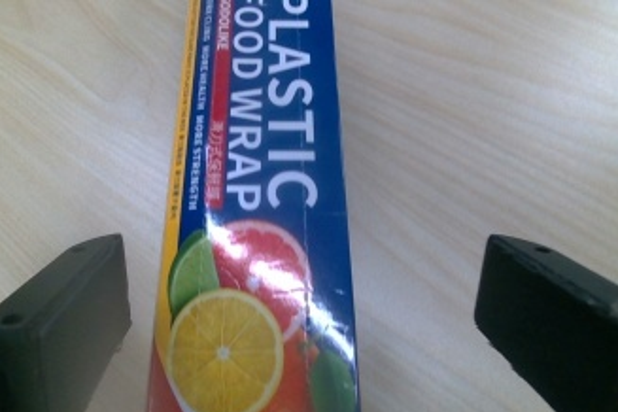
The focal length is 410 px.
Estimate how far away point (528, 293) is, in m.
0.08
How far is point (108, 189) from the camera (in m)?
0.18
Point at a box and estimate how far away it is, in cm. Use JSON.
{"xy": [254, 392], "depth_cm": 9.8}
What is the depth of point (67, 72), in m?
0.21
